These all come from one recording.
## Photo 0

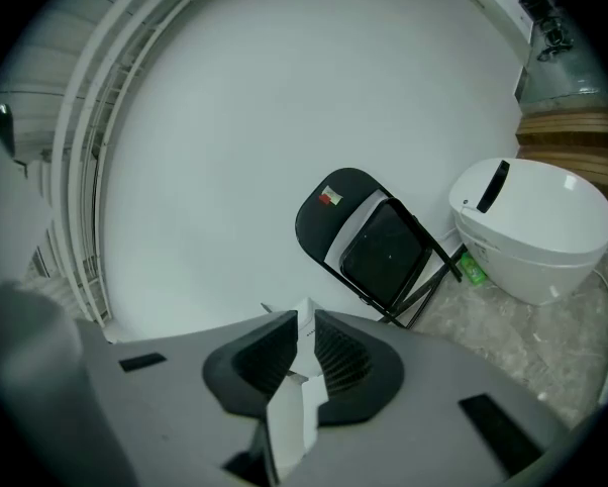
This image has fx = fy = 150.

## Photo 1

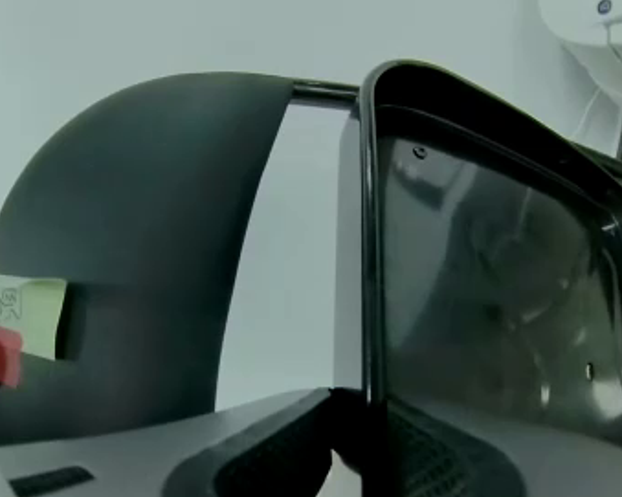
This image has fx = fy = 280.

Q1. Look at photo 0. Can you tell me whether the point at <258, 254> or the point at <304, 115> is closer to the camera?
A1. The point at <304, 115>.

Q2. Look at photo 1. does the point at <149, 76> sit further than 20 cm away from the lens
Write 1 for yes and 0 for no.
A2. 1

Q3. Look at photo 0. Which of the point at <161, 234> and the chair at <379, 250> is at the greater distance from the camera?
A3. The point at <161, 234>.

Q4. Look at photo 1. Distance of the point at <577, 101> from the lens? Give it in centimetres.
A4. About 40 cm.

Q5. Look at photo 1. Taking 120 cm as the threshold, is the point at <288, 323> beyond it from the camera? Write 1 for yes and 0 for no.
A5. 0

